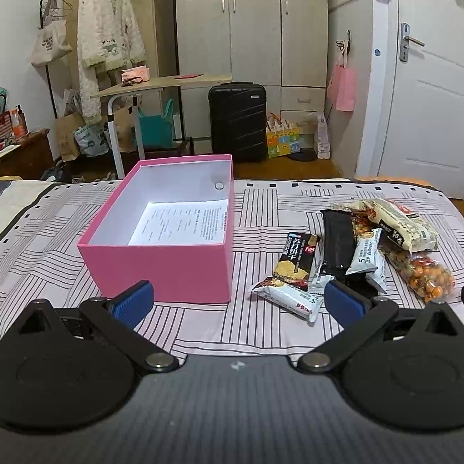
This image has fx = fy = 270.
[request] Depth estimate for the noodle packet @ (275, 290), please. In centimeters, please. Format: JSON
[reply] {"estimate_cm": 35.1}
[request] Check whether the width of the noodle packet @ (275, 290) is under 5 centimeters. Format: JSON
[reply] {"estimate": true}
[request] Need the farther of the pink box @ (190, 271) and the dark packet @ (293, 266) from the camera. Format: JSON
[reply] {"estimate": "dark packet"}
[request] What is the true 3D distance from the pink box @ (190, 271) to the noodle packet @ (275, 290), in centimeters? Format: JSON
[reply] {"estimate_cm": 11.7}
